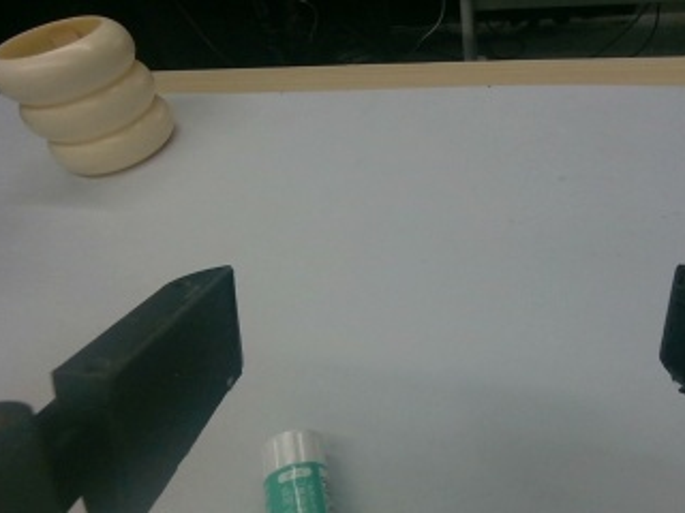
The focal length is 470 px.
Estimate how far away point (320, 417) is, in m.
0.214
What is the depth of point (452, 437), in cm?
19.9
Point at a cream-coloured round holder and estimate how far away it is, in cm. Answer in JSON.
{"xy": [65, 69], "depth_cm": 32.9}
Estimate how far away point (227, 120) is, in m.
0.427
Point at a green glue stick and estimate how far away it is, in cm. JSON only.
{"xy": [292, 454], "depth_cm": 18.1}
